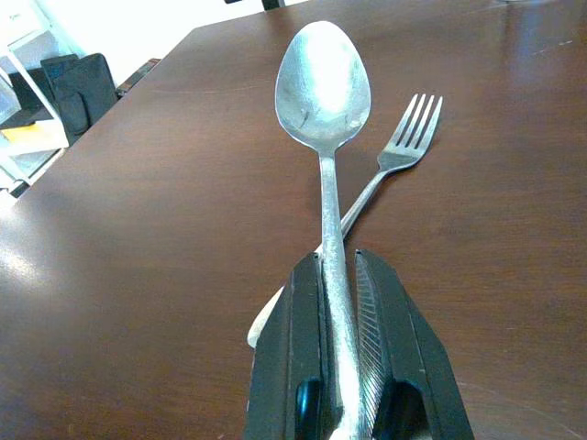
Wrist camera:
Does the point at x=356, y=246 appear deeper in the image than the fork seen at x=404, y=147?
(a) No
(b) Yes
a
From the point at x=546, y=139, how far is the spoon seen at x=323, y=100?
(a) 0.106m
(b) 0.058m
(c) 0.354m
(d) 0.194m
a
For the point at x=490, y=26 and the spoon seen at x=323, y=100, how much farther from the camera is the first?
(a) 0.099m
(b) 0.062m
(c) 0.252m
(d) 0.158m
a
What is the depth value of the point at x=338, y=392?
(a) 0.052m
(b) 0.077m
b
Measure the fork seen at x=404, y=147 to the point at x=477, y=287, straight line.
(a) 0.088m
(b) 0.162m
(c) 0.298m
a
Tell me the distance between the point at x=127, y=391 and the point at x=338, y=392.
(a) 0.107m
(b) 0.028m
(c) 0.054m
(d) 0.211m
a
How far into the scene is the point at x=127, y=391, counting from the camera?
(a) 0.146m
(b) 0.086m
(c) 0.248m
a
